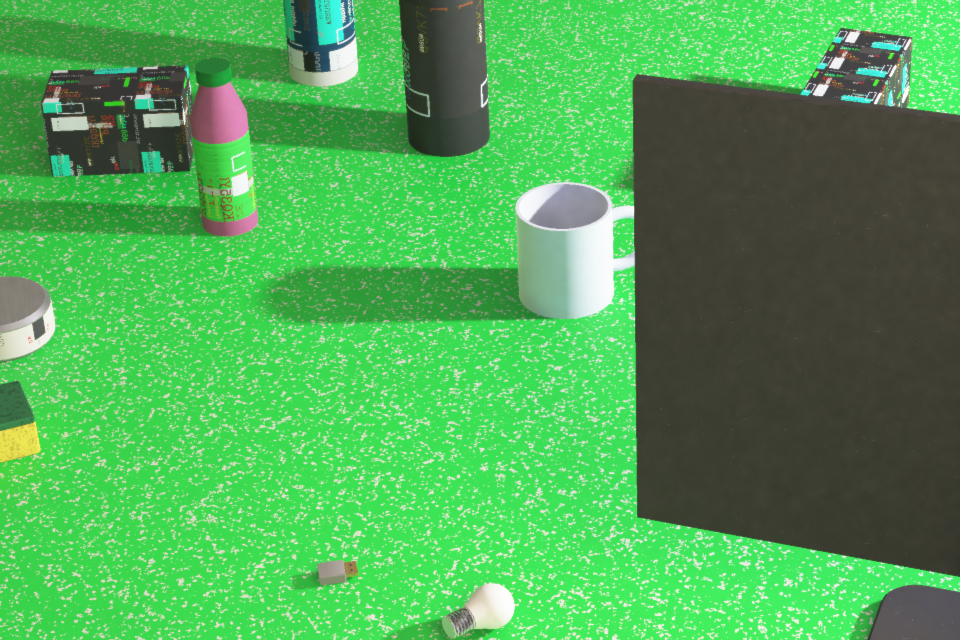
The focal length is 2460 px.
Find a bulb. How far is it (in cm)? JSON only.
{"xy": [481, 611], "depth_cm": 166.9}
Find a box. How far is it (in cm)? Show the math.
Position in the image: (118, 121)
Edge pixels: (115, 68), (119, 173)
Apparent size = √((119 − 115)² + (173 − 68)²) = 105 px
Actual size ≈ 9.7 cm
Distance = focal length × actual size / apparent size = 2460 × 9.7 / 105 = 227.3 cm
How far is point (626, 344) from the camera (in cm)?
198.0
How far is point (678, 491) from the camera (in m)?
1.612
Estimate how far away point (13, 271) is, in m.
2.116
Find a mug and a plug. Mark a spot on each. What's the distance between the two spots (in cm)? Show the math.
Mug: pixel (567, 249), depth ≈ 197.9 cm
Plug: pixel (336, 571), depth ≈ 173.7 cm
Difference in the image plane ≈ 29.1 cm
Depth difference = 197.9 − 173.7 = 24.2 cm
Straight-line distance = √(difference in the image plane² + depth difference²) = √(29.1² + 24.2²) = 37.8 cm
